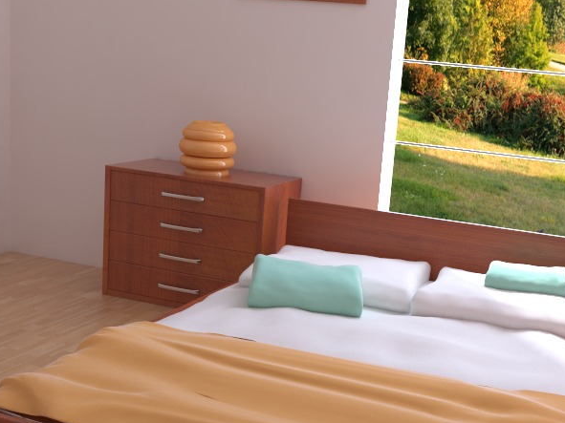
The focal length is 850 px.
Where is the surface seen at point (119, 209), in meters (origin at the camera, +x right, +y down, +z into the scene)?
(-0.75, -0.01, 4.02)

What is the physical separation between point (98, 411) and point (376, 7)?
240cm

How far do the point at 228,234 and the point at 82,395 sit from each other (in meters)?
1.75

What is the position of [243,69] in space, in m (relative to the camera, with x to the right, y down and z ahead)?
(-0.18, -0.68, 4.11)

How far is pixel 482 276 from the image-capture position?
3.32 meters

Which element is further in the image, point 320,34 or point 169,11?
point 169,11

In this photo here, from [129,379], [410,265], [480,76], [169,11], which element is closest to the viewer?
[129,379]

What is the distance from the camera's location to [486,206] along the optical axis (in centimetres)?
578

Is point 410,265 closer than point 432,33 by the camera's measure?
Yes

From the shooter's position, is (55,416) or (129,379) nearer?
(55,416)

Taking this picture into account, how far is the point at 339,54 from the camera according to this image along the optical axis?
3.90 m

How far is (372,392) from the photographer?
220 cm

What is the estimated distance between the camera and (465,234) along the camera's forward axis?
3523 millimetres

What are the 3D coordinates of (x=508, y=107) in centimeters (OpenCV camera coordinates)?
(152, -70, 564)

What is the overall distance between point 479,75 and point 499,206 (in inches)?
35.5

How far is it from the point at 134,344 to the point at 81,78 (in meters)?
2.38

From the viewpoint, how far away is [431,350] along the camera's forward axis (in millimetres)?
2637

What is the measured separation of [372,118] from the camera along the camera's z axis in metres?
3.88

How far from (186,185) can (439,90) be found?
8.27ft

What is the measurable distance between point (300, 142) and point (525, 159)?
7.33 ft

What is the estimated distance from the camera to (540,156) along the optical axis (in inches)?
221

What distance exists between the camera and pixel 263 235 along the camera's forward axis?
3736 mm

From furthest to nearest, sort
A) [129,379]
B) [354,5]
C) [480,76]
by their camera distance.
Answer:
[480,76]
[354,5]
[129,379]
